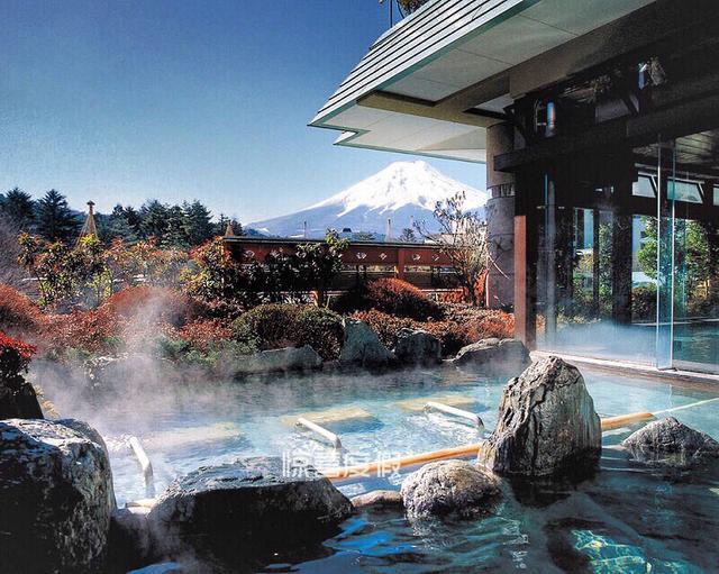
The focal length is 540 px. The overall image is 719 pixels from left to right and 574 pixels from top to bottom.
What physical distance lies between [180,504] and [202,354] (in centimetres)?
477

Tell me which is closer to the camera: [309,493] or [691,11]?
[309,493]

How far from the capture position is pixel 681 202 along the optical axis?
253 inches

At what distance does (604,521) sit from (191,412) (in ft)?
14.2

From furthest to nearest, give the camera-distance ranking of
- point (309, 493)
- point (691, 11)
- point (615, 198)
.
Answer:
1. point (615, 198)
2. point (691, 11)
3. point (309, 493)

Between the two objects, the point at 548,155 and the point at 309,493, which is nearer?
the point at 309,493

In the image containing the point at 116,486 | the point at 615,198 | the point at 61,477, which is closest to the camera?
the point at 61,477

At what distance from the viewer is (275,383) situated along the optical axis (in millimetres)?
7223

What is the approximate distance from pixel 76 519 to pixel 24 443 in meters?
0.44

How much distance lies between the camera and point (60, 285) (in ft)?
32.5

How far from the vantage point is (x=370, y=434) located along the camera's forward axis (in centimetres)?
505

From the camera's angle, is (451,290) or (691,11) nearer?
(691,11)

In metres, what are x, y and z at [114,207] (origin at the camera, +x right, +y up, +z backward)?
(-15.32, 4.98, -33.41)

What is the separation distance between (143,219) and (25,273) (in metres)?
21.7

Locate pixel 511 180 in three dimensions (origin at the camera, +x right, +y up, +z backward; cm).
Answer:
(322, 225, -1130)

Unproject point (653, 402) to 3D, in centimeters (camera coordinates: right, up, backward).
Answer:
(327, -129, -595)

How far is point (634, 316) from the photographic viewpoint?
278 inches

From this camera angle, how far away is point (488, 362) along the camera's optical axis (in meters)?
8.18

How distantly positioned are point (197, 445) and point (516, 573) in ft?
10.1

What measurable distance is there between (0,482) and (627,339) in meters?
7.06

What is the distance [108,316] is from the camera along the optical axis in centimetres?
820

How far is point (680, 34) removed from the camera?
623cm

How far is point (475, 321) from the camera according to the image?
9.96m
